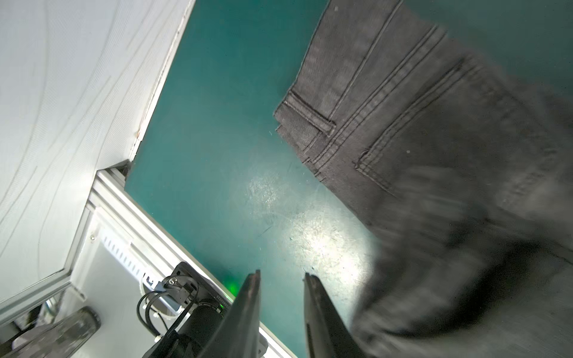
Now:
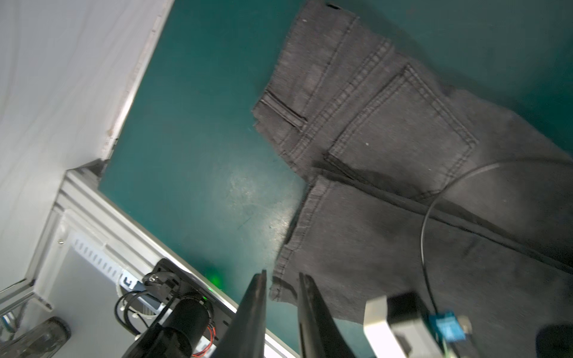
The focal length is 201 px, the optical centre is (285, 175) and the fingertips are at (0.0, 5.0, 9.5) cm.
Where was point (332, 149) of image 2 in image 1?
[364, 157]
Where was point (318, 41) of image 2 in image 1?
[352, 32]
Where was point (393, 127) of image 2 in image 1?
[443, 132]
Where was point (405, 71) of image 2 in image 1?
[462, 64]
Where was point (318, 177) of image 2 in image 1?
[347, 189]
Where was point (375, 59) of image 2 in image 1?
[423, 50]
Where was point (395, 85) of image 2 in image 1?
[449, 82]
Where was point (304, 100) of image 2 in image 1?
[333, 102]
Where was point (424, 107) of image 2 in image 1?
[486, 108]
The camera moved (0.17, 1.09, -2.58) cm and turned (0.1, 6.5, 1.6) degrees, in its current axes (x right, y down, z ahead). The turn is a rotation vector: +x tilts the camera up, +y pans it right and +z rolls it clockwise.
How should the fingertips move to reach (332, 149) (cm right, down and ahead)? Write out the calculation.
Same point in image 1: (364, 157)
Lens distortion: small
With the camera's turn undone = (364, 157) rotated by (-0.1, -6.5, -1.6) degrees = (338, 156)
Parallax in y = 156 - 149 = 7 px, too small to triangulate
Depth ≈ 25.7 cm
Right of the camera = (x - centre x) · depth / focal length = (332 - 285) · 25.7 / 201 = 6.0 cm
Down from the camera = (y - centre y) · depth / focal length = (149 - 175) · 25.7 / 201 = -3.3 cm
From the fingertips = (right, down, depth) - fingertips = (6.0, -3.3, 25.7) - (0.0, 5.0, 9.5) = (6.0, -8.3, 16.2) cm
Between the fingers? no
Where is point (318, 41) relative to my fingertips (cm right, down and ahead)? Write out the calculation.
Same point in image 1: (352, 32)
Lens distortion: small
With the camera's turn undone = (352, 32) rotated by (-0.1, -6.5, -1.6) degrees = (324, 35)
Parallax in x = 324 - 318 = 6 px, too small to triangulate
Depth ≈ 23.8 cm
Right of the camera ≈ 3.9 cm
Down from the camera ≈ -15.0 cm
From the fingertips = (right, down, depth) - fingertips = (3.9, -15.0, 23.8) - (0.0, 5.0, 9.5) = (3.9, -20.0, 14.3) cm
Between the fingers? no
